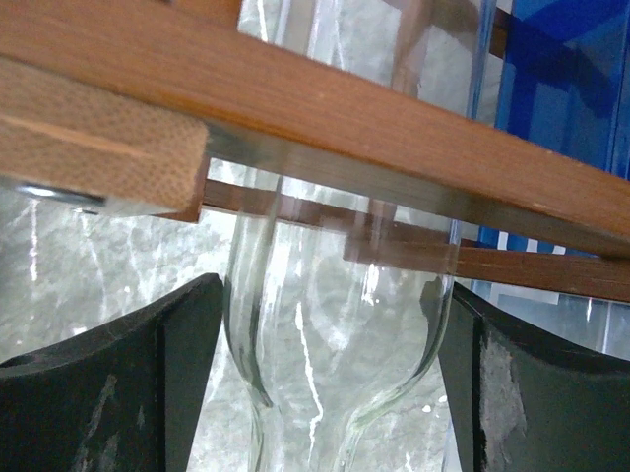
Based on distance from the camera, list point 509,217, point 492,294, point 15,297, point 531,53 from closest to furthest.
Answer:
point 509,217
point 531,53
point 492,294
point 15,297

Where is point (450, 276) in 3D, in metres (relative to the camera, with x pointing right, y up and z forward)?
(0.035, -0.011, 0.109)

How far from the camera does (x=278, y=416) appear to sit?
0.11 meters

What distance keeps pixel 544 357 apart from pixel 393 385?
0.04m

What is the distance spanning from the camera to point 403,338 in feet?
0.35

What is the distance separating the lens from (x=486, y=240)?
0.546 feet

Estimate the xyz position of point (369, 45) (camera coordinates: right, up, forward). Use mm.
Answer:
(12, 41, 91)

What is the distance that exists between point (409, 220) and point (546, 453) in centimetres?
5.3

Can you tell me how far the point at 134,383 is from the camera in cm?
9.2

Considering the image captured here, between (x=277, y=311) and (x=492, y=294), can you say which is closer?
(x=277, y=311)

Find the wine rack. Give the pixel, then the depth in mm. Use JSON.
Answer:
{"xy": [410, 127], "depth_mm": 48}

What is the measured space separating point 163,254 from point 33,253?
12.9 centimetres

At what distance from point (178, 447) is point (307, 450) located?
0.03 meters

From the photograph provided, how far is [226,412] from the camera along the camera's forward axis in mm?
283

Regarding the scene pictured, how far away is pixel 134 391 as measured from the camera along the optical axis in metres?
0.09

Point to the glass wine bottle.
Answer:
(342, 344)

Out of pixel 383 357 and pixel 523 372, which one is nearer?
pixel 523 372

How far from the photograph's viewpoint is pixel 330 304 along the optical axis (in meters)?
0.10

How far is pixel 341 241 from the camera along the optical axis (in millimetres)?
97
